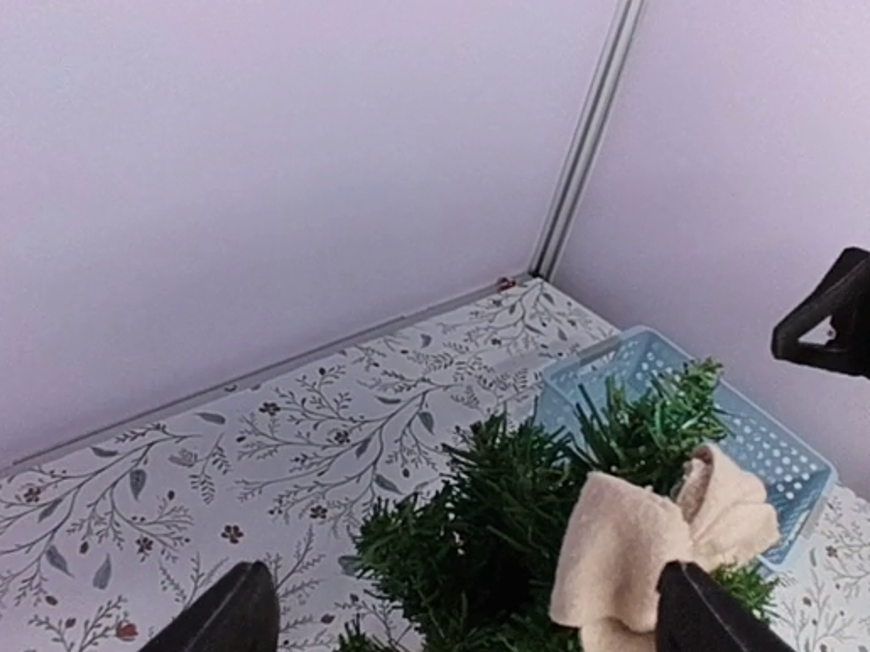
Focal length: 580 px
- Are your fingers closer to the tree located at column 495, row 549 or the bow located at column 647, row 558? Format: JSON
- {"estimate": "bow"}
